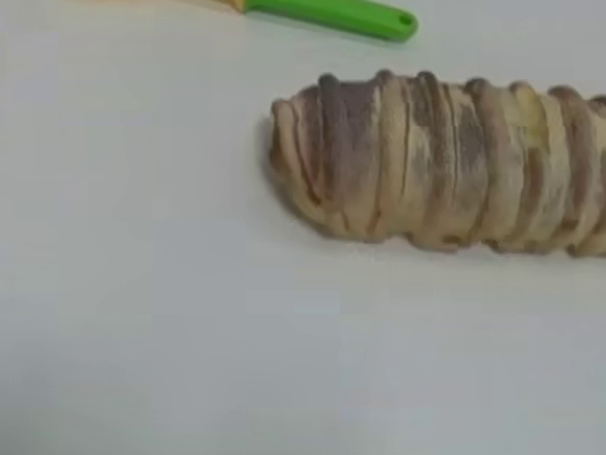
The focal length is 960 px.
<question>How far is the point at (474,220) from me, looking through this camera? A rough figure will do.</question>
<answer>~0.35 m</answer>
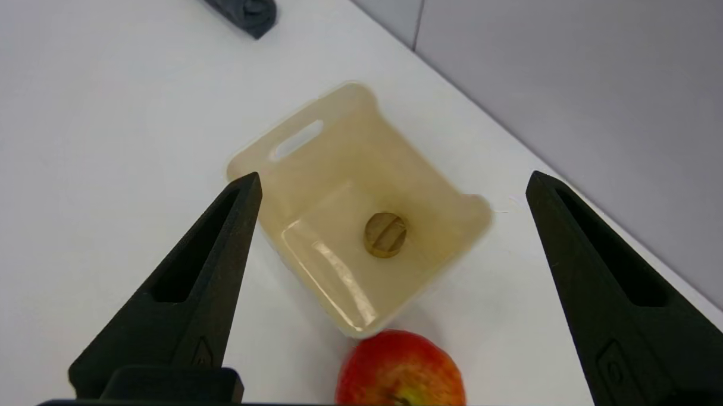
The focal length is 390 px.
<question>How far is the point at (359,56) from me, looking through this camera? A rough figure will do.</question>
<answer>~0.39 m</answer>
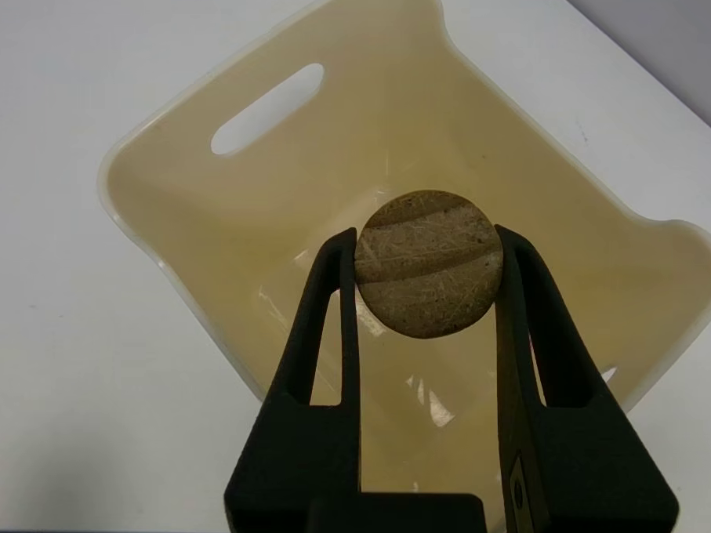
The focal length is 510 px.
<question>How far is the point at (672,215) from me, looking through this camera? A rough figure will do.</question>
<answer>~0.24 m</answer>
